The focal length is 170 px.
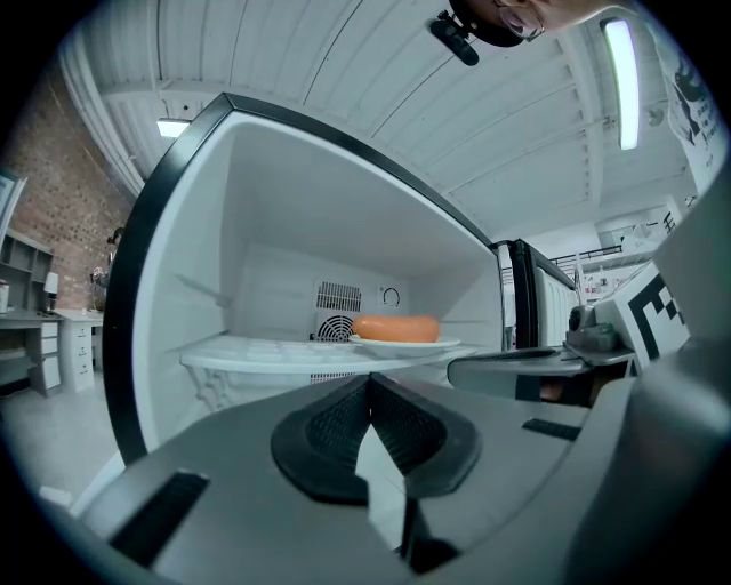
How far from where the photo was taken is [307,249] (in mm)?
260

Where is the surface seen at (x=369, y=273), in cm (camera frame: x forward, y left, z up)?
(35.2, -0.6, 3.7)

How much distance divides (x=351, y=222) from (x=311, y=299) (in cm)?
15.3

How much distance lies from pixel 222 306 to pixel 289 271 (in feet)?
0.399

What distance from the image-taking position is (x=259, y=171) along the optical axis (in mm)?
111

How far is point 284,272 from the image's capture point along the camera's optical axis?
0.262 m

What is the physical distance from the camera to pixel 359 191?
0.141m

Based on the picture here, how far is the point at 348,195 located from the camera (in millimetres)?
147

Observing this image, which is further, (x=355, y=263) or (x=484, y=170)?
(x=484, y=170)

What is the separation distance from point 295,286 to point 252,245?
0.303 ft

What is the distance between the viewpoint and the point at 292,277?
268 mm

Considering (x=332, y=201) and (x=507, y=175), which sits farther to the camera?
(x=507, y=175)

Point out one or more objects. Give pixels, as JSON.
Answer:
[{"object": "plate", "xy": [403, 347]}]

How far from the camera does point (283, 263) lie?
261mm

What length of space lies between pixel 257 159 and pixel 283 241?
14.3cm

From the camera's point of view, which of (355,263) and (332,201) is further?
(355,263)

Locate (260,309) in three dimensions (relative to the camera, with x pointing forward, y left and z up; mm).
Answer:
(237, 160, -26)

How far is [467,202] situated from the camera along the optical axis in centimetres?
219.5
